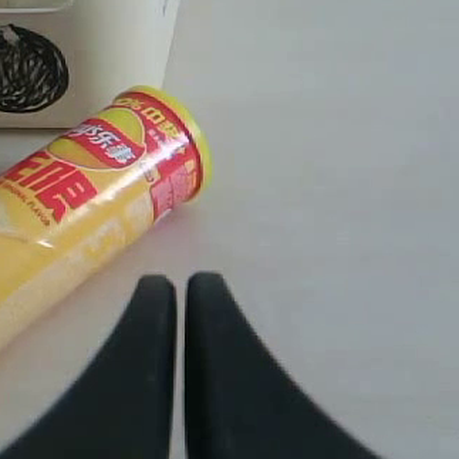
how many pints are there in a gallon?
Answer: eight pints
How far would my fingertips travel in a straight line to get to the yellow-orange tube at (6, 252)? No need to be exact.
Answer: 0.19 m
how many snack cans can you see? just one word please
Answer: one
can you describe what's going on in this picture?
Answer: a yellow and red snack can with chinese writing lies on its side on a plain light grey surface. behind it, in the top left, is part of a white object with a black scribble-like drawing on it. two dark gripper fingers point in from the bottom edge.
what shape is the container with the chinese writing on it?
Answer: a cylinder
